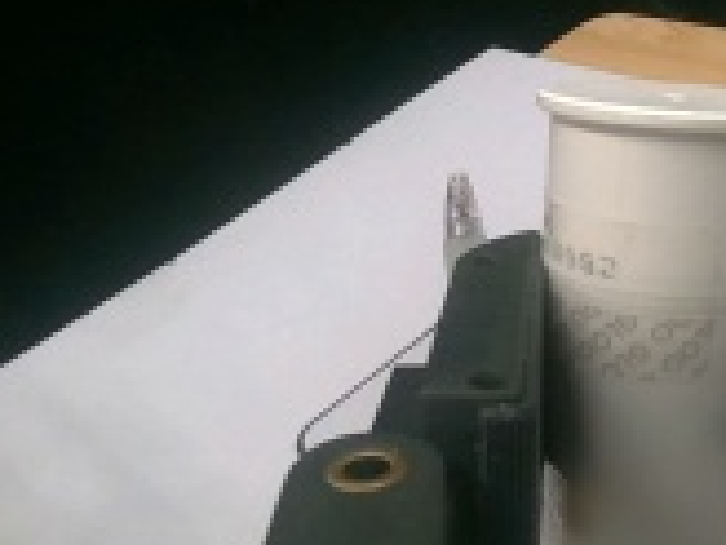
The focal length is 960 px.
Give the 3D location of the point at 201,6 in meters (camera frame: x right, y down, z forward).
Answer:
(-0.130, -0.221, 0.834)

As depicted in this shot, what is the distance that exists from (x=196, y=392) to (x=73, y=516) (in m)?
0.071

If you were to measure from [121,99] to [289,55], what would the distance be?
16.8 centimetres

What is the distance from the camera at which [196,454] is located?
0.413 meters

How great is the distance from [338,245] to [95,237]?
33.4cm

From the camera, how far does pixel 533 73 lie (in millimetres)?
584

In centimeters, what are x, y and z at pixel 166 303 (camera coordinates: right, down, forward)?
(-9.7, 1.6, 51.8)

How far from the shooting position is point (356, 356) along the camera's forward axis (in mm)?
425

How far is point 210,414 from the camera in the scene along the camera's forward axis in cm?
42.9

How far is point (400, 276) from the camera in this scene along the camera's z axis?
46.1cm

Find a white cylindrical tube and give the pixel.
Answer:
(652,454)

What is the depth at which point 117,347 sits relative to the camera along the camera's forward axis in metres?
0.501

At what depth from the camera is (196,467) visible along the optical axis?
406 mm

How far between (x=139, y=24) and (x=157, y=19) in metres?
0.017

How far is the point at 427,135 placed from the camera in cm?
56.8
